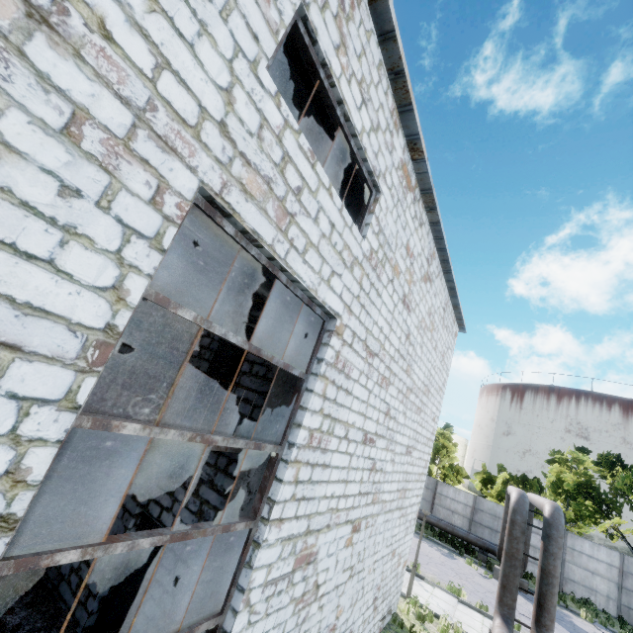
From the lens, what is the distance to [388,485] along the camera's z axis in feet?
27.7

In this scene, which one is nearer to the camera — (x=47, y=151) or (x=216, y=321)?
(x=47, y=151)

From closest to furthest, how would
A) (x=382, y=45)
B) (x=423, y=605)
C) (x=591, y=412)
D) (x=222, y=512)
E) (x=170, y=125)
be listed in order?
(x=170, y=125) < (x=382, y=45) < (x=222, y=512) < (x=423, y=605) < (x=591, y=412)

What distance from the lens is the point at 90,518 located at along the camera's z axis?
6.84 metres

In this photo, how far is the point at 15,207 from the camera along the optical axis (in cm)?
179

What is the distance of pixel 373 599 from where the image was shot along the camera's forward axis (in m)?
8.71

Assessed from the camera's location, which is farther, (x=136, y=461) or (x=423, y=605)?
(x=423, y=605)

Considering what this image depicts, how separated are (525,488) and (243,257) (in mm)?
32233

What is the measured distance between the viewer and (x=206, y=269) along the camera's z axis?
8688 millimetres

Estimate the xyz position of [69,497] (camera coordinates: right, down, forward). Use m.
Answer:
(-5.79, 4.26, 7.43)

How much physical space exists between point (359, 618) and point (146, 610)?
537 cm

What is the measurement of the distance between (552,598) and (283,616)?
10.5m

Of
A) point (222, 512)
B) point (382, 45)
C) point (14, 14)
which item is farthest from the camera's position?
point (222, 512)

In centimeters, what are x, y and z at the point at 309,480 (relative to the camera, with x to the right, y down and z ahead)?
(-12, 255, 494)

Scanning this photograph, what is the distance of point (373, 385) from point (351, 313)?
2.05m

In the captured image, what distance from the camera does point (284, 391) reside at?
17.8 ft

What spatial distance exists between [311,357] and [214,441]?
6.24ft

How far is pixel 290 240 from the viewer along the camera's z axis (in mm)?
3816

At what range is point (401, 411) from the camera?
8555mm

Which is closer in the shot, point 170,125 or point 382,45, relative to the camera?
point 170,125

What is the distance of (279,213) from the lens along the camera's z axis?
360 centimetres

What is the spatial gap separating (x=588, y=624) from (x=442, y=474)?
1304cm

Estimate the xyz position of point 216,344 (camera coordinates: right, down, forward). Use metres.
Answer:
(-2.37, 0.67, 7.48)
